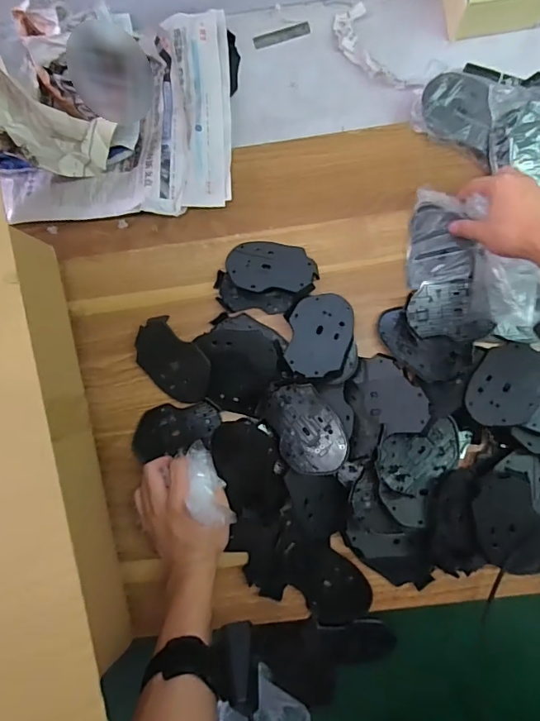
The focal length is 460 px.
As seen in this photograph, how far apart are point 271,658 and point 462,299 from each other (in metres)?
0.508

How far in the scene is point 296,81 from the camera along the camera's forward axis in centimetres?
64.5

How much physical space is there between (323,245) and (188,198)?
0.602 ft

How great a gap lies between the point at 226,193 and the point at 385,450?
0.378 metres

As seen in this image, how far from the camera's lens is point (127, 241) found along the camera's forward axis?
2.035ft

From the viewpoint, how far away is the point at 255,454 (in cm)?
57.5

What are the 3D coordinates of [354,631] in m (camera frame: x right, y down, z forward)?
(0.105, 0.334, 0.573)

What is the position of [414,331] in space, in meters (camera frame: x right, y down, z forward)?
(0.178, -0.035, 0.571)

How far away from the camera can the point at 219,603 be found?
1.807ft

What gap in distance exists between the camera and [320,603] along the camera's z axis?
1.829 ft

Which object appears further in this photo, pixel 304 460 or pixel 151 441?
pixel 151 441

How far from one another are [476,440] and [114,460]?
45.1 cm

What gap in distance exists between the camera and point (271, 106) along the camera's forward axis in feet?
2.134

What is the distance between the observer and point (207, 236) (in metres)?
0.610

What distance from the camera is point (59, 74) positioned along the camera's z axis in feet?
1.925

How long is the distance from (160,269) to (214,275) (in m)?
0.074

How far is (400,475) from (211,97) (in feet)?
1.740

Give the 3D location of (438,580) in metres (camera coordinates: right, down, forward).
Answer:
(0.202, 0.262, 0.553)

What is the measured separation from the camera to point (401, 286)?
589 mm

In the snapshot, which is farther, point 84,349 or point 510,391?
point 84,349
